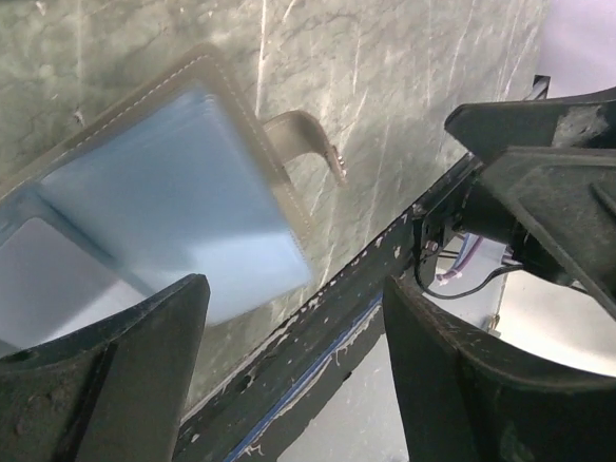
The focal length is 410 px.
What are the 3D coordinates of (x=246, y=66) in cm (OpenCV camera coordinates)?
(-2.7, -7.2, 18.2)

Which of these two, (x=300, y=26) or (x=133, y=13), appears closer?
(x=133, y=13)

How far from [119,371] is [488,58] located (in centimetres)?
42.7

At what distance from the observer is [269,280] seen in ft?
0.57

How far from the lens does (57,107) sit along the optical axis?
0.428 feet

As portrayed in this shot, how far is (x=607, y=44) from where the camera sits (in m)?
0.52

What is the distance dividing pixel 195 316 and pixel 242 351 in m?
0.11

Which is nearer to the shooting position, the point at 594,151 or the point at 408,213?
the point at 594,151

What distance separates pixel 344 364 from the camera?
1.120 feet

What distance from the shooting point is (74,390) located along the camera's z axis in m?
0.07

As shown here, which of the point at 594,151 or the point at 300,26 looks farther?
the point at 300,26

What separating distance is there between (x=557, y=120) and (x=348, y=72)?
11.2 centimetres

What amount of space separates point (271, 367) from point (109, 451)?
0.20 meters

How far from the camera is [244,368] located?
0.810 ft

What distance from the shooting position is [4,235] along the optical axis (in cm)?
12.2

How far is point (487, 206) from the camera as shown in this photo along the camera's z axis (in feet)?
1.31

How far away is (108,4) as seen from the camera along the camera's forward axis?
0.13 meters

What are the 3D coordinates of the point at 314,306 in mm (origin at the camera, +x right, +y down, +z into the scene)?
(5, 52, 286)

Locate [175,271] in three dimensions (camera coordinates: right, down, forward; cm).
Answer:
(-5.1, 1.6, 16.0)

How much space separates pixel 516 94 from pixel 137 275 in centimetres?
50.3

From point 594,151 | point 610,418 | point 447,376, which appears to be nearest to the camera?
point 610,418

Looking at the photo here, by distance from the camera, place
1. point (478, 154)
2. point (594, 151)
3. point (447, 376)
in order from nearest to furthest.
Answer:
point (447, 376) → point (594, 151) → point (478, 154)

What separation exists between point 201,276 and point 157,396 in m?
0.05
